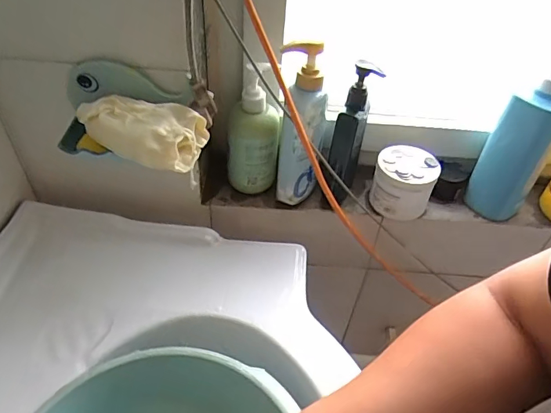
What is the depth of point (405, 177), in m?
0.591
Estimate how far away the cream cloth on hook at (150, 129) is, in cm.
46.3
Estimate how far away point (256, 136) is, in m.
0.566
